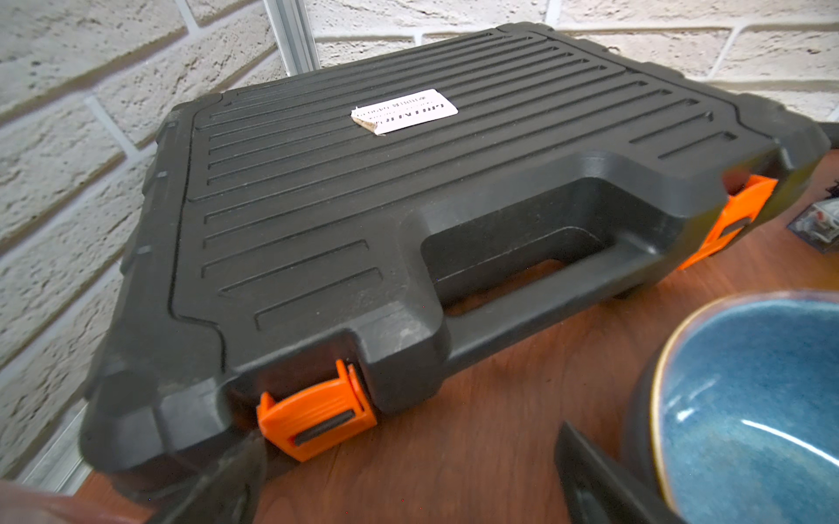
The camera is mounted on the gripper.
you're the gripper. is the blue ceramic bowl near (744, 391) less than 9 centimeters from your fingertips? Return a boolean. false
